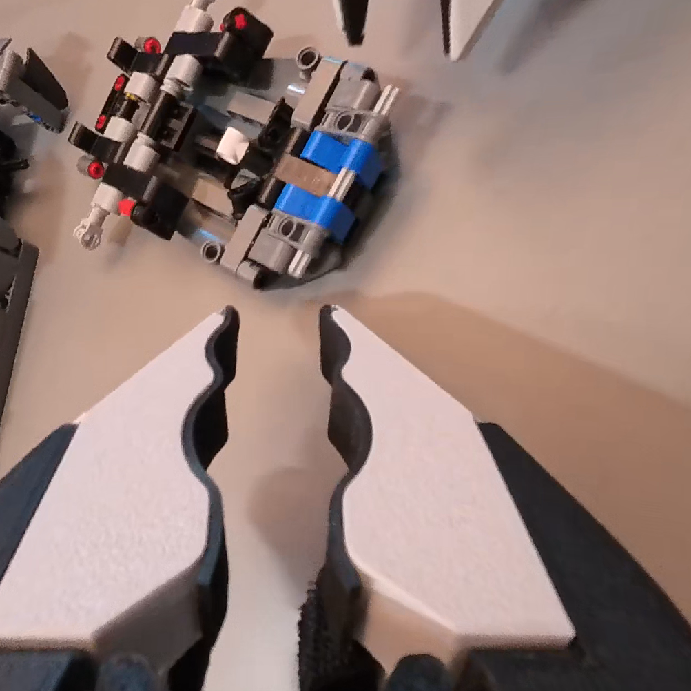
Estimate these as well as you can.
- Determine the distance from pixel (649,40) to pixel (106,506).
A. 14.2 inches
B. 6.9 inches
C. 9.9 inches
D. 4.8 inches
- B
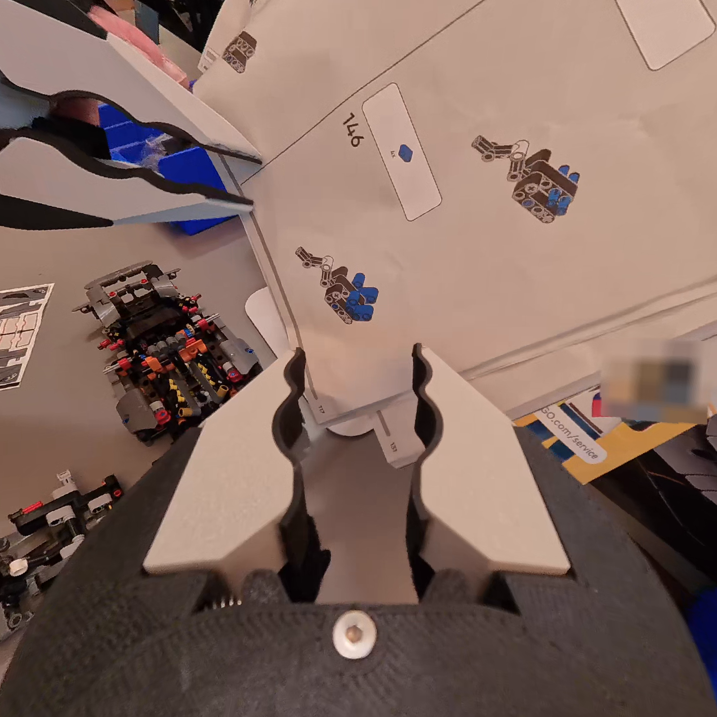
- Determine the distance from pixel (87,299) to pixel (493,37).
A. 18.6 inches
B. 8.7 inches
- A
